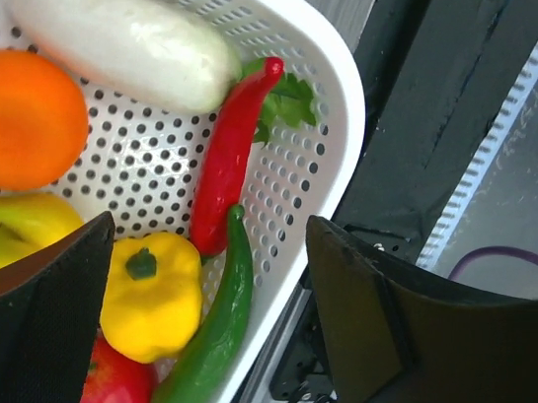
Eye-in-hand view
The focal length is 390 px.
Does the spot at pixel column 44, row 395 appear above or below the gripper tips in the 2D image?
below
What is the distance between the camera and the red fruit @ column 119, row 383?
262 mm
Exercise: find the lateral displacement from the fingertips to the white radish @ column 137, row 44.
left: 37 mm
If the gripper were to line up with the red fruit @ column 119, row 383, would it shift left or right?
left
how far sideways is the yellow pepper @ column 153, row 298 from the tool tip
left: 38 mm
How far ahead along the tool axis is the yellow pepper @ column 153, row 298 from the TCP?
11 mm
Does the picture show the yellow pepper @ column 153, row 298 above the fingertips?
no
